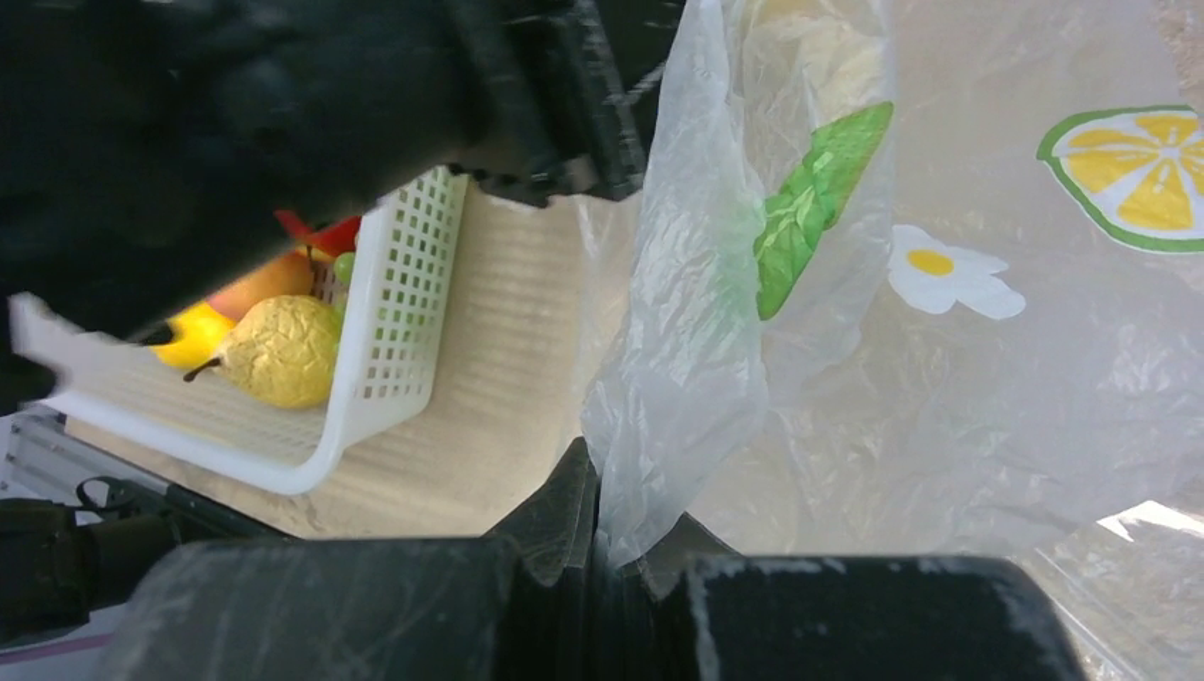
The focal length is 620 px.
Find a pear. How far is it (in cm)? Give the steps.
Location: (277, 353)
Opposite edges: (254, 395), (283, 296)
Apparent span = √((283 − 254)² + (395 − 296)²) = 103 px
Real span ≈ 6.1 cm
Depth = focal length × real span ÷ apparent span = 620 × 6.1 ÷ 103 = 36.7 cm
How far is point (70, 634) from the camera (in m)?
0.415
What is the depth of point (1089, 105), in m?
0.257
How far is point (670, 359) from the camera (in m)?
0.095
